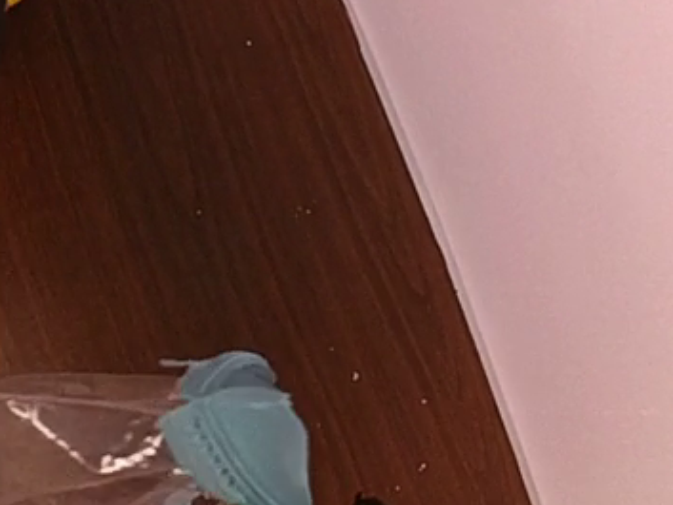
Q1. In this picture, how far from the camera is the point at (365, 29)? Answer in cm.
A1. 61.2 cm.

Q2. What's the camera depth reading for the point at (246, 277)? Answer in cm.
A2. 46.0 cm.

Q3. Any idea how far the point at (246, 277) is from the point at (52, 61)? Answer in cm.
A3. 20.1 cm.

Q4. Depth of the point at (52, 61) from the viewer? Answer in cm.
A4. 38.0 cm.

Q5. The point at (639, 202) and the point at (431, 185): how much farther off is the second one? Answer in cm.
A5. 11.6 cm.

Q6. What's the camera's distance to the point at (174, 290)? Answer in cm.
A6. 41.7 cm.

Q7. Distance from the point at (431, 185) to the point at (376, 433)? Answer in cm.
A7. 24.8 cm.

Q8. How much distance separates the camera from the point at (376, 433)? Answer in cm.
A8. 51.7 cm.

